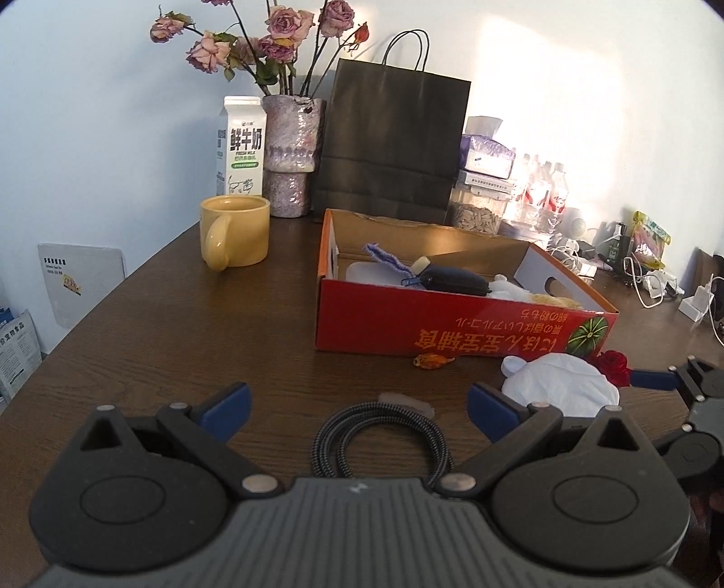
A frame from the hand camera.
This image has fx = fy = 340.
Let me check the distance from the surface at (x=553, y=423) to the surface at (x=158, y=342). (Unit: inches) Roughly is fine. About 12 in, straight-line.
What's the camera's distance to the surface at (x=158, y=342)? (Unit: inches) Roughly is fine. It's roughly 10 in from the lens.
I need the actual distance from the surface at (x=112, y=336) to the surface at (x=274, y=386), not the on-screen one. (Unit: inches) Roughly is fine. 7 in or so.
